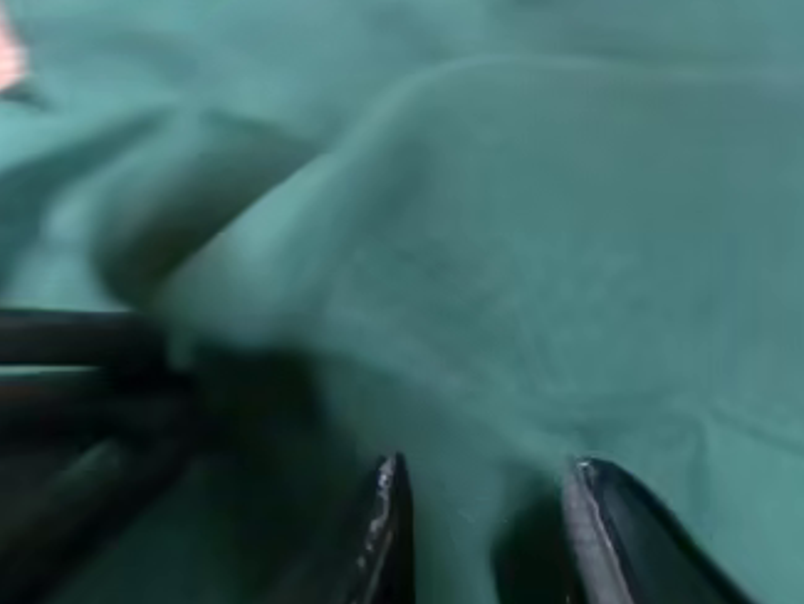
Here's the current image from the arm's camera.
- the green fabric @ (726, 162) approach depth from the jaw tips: 0.04 m
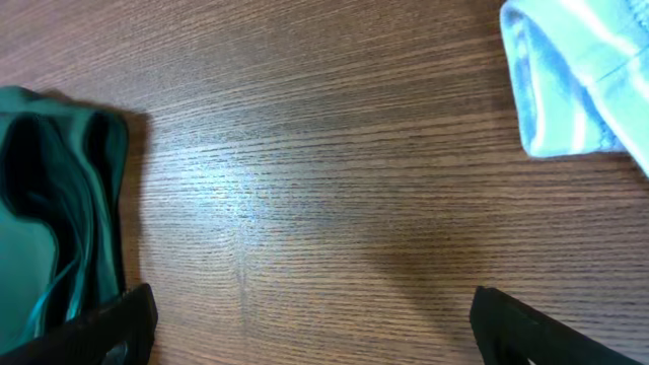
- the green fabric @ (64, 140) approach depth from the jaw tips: 0.10 m
